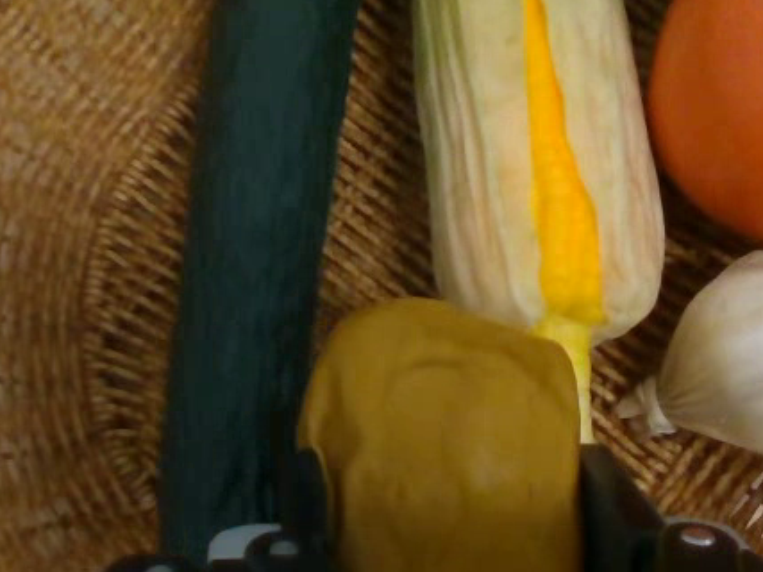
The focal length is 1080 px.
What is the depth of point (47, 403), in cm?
30.2
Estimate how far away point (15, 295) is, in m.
0.305
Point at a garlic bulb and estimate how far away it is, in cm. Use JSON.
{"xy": [760, 356], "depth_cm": 24.2}
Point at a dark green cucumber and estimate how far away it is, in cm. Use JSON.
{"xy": [261, 224], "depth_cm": 26.3}
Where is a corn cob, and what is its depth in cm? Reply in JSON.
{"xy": [536, 133], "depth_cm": 25.4}
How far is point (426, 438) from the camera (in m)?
0.178
